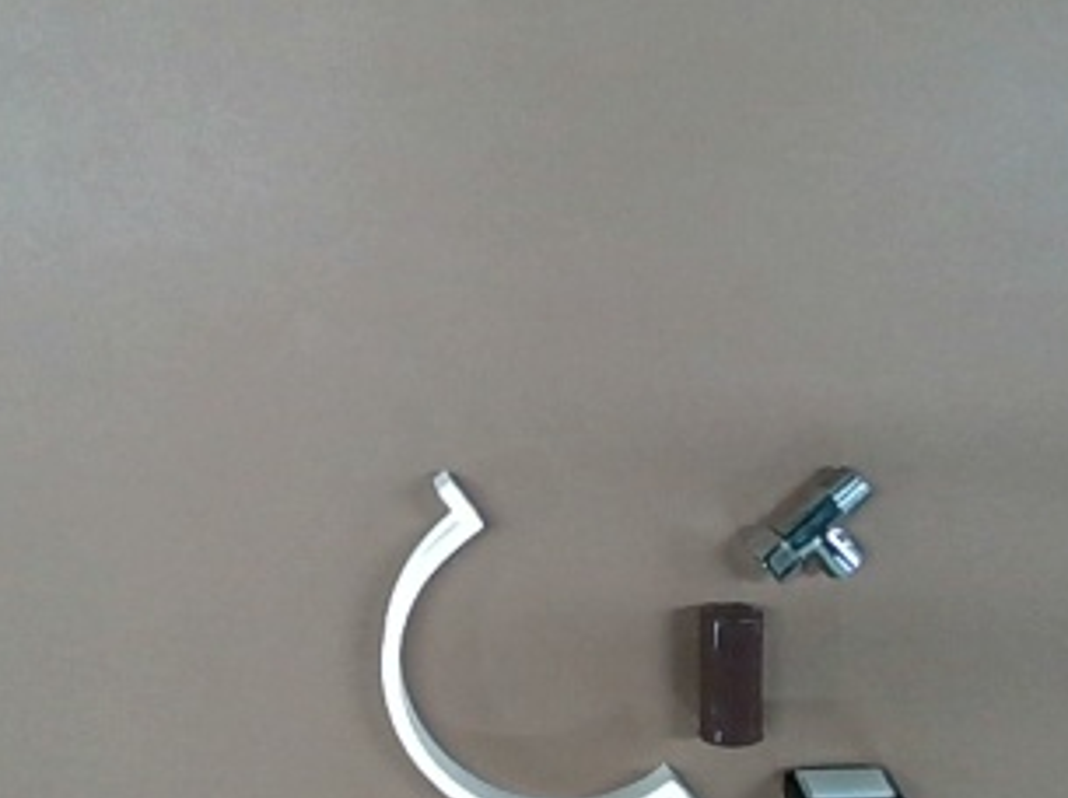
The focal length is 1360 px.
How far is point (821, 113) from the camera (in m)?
0.591
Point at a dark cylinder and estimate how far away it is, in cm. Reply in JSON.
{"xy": [726, 621], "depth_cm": 60.7}
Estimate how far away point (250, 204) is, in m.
0.596
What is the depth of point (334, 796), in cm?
64.4
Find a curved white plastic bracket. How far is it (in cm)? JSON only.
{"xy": [656, 789], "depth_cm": 62.6}
